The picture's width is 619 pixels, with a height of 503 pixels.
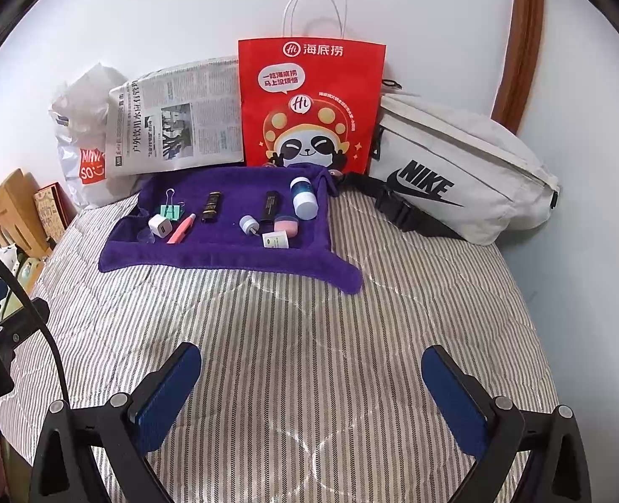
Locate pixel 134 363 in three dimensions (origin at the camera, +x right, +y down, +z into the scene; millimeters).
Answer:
(-206, 127, 231)

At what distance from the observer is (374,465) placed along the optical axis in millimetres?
175

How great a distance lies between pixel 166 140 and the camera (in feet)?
1.305

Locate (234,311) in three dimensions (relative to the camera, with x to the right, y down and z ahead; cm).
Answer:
(-8.9, 7.1, 29.2)

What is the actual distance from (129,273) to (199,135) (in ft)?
0.883

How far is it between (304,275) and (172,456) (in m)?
0.265

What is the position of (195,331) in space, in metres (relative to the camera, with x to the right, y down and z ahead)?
(-0.133, 0.091, 0.269)

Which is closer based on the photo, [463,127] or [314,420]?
[314,420]

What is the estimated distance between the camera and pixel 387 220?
0.421m

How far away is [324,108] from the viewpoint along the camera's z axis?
383 millimetres

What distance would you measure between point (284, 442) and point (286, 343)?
107mm

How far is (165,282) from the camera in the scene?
1.034 feet

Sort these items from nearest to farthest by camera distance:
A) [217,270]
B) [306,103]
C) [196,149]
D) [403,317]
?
[403,317], [217,270], [306,103], [196,149]

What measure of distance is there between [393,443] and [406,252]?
0.262m

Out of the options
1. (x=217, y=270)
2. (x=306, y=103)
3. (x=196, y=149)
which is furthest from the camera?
(x=196, y=149)

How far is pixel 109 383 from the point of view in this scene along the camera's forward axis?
20.7cm

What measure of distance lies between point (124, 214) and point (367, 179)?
484 millimetres

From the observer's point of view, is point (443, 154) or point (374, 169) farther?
point (374, 169)

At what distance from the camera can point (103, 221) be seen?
1.347ft

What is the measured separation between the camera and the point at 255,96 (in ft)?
1.221

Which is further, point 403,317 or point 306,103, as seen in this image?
point 306,103

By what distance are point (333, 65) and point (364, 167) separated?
0.661 ft

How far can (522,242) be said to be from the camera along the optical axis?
428 millimetres
